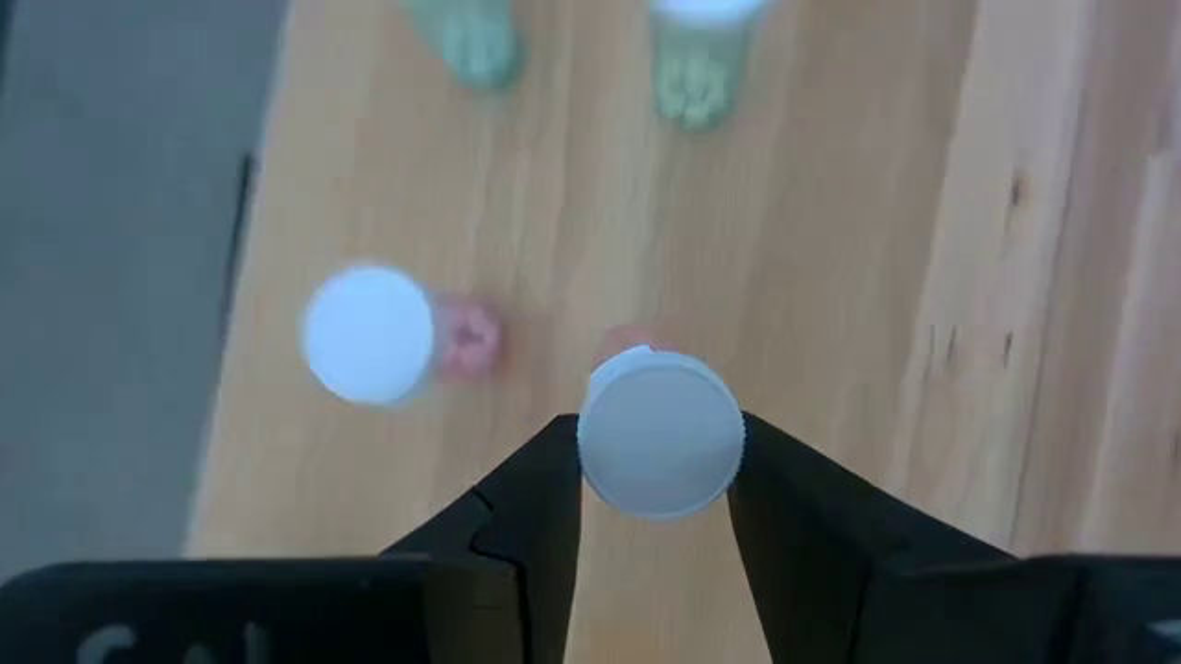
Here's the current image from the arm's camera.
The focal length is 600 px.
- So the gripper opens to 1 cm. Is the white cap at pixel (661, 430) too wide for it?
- yes
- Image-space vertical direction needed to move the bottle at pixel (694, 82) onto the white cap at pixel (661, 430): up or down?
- down
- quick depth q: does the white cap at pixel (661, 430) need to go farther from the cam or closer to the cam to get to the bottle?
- farther
